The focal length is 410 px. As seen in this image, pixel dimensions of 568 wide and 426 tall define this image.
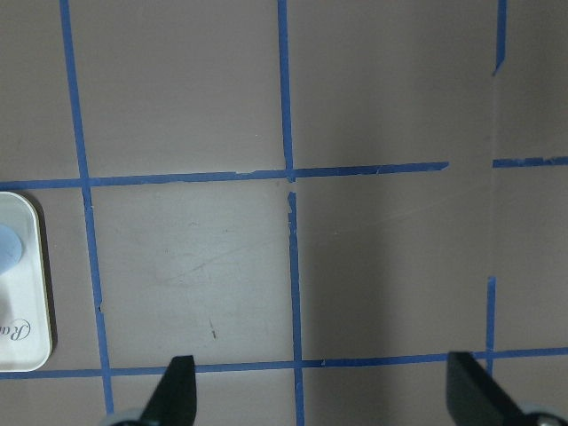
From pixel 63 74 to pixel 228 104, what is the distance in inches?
7.42

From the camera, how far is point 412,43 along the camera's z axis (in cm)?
46.2

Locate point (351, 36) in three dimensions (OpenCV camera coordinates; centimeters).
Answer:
(7.2, -19.9, 46.0)

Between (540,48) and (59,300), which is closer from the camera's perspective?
(540,48)

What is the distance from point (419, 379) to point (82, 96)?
0.53 m

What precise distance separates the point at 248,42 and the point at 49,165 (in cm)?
27.1

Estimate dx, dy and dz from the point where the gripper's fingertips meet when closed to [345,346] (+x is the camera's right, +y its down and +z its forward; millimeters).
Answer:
(61, 108, 354)

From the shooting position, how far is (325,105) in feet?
1.54

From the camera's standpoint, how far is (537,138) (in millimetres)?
479

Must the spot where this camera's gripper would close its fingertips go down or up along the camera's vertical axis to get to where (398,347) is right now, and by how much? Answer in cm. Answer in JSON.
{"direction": "down", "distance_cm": 10.9}

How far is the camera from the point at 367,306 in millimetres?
507

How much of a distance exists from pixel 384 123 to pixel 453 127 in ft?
0.26

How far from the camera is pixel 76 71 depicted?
0.46m

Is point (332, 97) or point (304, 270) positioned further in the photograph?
point (304, 270)

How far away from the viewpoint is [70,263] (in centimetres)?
49.6

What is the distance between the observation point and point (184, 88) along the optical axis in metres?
0.47

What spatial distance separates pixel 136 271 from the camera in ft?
1.64

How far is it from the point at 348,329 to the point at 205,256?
198mm

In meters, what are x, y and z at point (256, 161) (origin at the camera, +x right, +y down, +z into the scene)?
(-0.036, -0.063, 0.480)

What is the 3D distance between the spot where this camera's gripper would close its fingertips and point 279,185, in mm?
337

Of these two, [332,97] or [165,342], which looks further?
[165,342]

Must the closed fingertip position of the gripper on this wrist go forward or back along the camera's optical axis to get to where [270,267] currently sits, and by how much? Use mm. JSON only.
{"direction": "forward", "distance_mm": 339}

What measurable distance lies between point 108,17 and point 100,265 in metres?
0.28

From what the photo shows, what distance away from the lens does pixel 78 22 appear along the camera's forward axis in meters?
0.46

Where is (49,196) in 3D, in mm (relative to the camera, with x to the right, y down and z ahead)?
(-279, -21, 484)
